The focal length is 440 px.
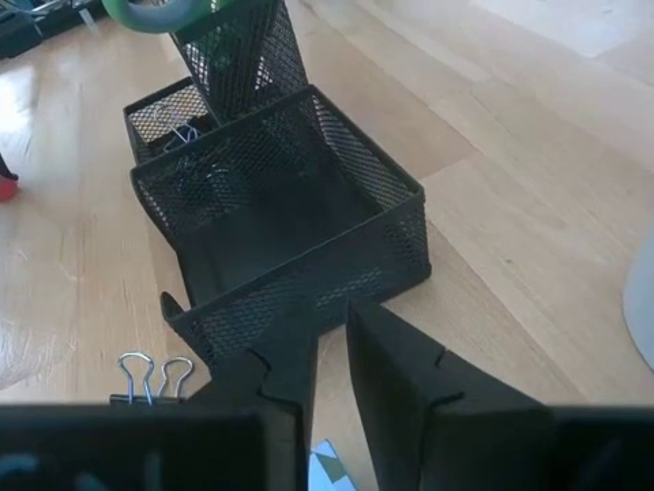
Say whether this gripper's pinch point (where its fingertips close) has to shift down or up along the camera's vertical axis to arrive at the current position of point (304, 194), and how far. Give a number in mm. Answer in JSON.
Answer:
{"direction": "up", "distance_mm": 48}

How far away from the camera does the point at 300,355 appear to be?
7.3cm

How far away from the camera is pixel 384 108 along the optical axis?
29.2 cm

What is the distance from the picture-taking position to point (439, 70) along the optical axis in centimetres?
30.6

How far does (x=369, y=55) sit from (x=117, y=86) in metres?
0.248

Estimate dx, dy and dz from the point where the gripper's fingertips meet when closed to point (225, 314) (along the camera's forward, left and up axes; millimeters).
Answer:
(66, 43, -9)

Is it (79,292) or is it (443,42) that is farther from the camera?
(443,42)

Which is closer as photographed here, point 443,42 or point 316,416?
point 316,416

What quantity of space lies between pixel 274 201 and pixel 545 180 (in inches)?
5.50

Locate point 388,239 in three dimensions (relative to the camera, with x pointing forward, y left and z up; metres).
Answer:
(0.182, -0.025, 0.002)

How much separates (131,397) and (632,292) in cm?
20.4

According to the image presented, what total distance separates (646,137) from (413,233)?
0.446 ft

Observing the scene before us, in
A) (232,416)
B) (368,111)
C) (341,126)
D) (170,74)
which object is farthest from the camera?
(170,74)

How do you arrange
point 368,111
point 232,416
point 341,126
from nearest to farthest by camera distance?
point 232,416, point 341,126, point 368,111

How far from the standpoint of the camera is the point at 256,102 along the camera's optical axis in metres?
0.268

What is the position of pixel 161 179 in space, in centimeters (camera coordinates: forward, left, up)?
(23.2, 8.9, 3.5)

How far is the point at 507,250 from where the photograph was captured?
201 mm

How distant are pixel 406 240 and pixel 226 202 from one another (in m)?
0.119

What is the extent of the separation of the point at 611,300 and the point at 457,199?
0.262 feet

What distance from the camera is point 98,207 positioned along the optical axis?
0.293 m

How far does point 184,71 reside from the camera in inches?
15.89

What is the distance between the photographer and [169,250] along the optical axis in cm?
24.9

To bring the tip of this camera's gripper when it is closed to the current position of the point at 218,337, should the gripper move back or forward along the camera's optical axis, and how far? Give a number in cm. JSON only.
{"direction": "forward", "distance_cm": 7.0}

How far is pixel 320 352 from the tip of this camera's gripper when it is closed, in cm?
8.2

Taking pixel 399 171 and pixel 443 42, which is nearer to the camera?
pixel 399 171

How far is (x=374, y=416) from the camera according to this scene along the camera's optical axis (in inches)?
3.40

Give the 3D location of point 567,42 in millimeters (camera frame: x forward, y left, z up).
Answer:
(293, -152, 129)
